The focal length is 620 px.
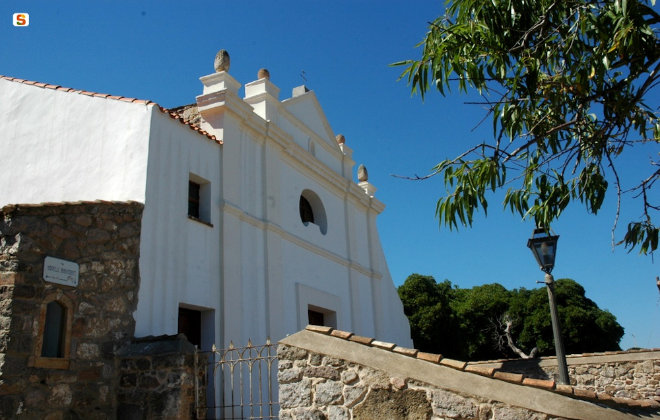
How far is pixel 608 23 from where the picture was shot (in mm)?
5566

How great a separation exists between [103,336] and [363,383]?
3589 mm

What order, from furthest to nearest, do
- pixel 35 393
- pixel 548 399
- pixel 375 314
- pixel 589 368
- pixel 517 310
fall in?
pixel 517 310 → pixel 375 314 → pixel 589 368 → pixel 35 393 → pixel 548 399

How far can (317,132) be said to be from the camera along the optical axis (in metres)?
15.8

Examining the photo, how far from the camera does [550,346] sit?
2617 centimetres

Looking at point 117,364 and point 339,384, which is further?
point 117,364

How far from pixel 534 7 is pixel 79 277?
6.13m

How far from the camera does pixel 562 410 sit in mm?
5566

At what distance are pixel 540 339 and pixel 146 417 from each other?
22.6 m

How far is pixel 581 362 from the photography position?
40.7 feet

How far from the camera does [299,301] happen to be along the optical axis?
41.7 feet

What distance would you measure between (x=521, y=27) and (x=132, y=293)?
19.3 ft

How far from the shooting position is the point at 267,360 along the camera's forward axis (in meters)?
7.15

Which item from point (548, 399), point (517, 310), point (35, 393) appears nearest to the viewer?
point (548, 399)

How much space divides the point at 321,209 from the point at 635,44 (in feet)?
33.6

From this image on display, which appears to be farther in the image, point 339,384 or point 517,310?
point 517,310

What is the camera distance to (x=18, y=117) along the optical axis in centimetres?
1059

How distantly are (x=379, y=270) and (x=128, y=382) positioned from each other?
1019 cm

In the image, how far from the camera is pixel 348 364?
6.45 m

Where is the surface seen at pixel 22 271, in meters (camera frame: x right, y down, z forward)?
(-3.58, 0.71, 7.28)

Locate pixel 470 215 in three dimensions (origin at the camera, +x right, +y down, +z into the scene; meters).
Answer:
(1.38, 0.05, 6.12)

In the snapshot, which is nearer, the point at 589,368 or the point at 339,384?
the point at 339,384

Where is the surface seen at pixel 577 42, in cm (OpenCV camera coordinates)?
(224, -152, 567)
